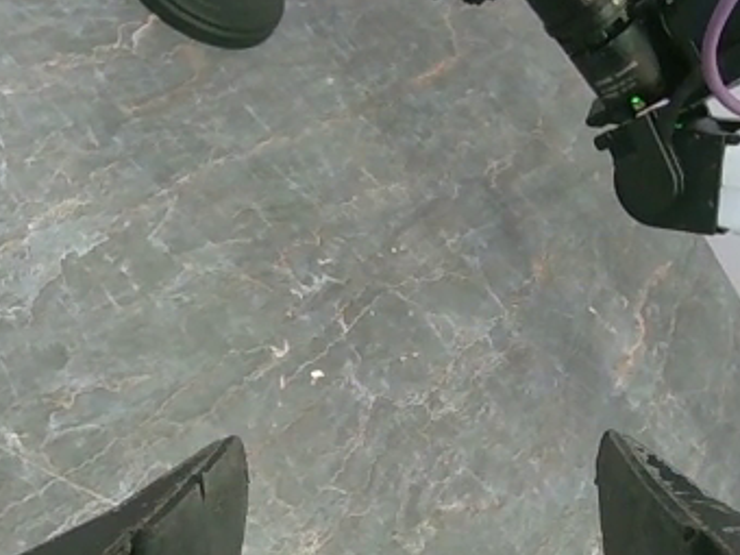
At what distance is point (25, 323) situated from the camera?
394 millimetres

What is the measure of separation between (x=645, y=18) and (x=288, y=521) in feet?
1.048

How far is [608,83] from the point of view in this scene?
0.471 m

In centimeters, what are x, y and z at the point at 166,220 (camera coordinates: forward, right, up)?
(46.5, -10.7, 2.9)

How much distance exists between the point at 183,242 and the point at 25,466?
0.487 ft

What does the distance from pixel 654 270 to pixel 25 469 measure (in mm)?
541

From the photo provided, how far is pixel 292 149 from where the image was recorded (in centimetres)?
54.7

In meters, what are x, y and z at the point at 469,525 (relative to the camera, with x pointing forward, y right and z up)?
(0.478, 0.057, -0.142)

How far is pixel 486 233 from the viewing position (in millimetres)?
617

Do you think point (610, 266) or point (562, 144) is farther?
point (562, 144)

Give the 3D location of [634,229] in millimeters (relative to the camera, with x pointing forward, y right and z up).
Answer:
(739, 232, 42)

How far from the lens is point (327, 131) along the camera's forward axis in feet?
1.878

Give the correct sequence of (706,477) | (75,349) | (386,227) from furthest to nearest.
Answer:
1. (706,477)
2. (386,227)
3. (75,349)

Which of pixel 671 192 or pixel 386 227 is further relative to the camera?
pixel 386 227

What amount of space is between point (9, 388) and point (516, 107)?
48.3 cm

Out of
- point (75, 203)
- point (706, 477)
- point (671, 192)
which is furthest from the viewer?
point (706, 477)

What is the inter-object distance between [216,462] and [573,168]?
25.19 inches

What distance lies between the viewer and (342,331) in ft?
1.626

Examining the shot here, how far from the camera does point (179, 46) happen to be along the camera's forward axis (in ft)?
1.748

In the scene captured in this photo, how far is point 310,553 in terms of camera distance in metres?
0.415

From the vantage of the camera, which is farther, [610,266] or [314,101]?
[610,266]

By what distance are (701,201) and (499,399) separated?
0.574 ft

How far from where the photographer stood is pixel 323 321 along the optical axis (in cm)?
49.3
